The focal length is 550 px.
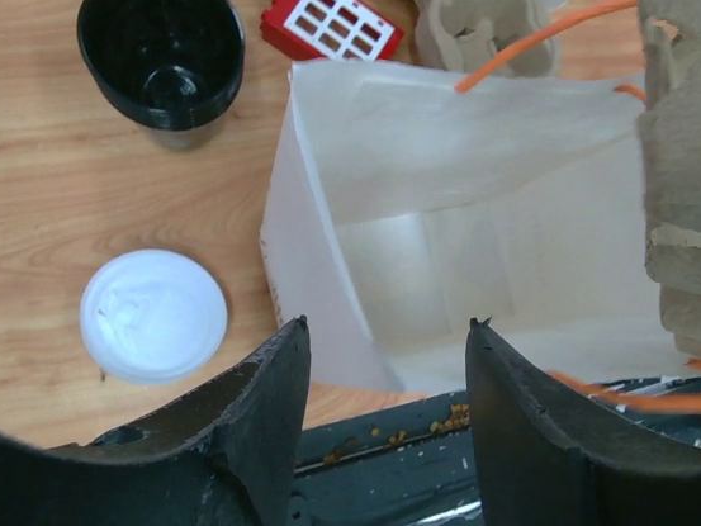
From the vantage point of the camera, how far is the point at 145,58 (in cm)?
38.6

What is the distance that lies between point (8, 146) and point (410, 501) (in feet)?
1.34

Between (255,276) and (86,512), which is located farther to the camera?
(255,276)

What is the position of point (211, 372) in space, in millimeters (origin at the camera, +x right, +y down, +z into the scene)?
(-105, 83, 426)

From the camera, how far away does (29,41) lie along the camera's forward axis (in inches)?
16.53

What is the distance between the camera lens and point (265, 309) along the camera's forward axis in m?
0.44

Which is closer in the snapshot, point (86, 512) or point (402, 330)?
point (86, 512)

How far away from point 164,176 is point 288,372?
13.79 inches

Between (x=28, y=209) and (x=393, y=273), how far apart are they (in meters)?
0.27

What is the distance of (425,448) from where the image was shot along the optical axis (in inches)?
17.97

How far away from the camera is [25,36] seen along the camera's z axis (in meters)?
0.42

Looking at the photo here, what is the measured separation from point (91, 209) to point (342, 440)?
0.26m

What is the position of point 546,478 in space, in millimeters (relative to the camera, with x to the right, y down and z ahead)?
(26, 29, 71)

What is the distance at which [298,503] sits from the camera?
426mm

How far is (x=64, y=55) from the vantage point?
16.70 inches

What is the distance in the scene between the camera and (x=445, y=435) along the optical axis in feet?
1.53

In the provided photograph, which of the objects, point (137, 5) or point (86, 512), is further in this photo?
point (137, 5)

